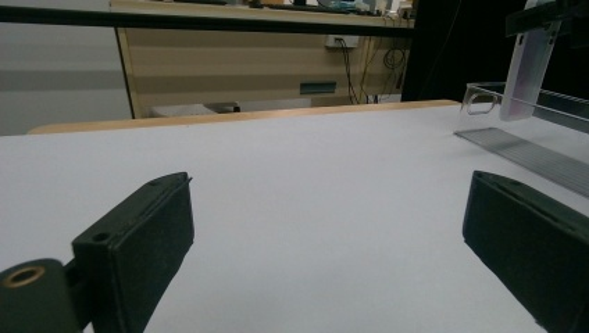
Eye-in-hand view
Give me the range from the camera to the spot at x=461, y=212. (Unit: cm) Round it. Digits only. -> 27
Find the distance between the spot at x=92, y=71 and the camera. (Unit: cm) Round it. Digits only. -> 120
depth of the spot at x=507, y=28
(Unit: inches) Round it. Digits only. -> 14
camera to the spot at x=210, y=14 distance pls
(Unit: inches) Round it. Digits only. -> 49
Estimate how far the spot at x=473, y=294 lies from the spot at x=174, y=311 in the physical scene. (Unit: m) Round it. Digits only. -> 0.18
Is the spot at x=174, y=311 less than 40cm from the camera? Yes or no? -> Yes
